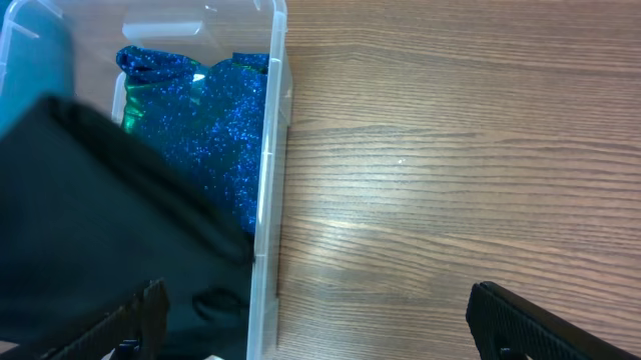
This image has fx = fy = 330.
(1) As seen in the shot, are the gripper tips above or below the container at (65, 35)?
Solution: below
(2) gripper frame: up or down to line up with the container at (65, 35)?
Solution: up
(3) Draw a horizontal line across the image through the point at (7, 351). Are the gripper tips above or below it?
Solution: above
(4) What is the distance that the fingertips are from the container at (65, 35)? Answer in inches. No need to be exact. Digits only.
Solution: 17
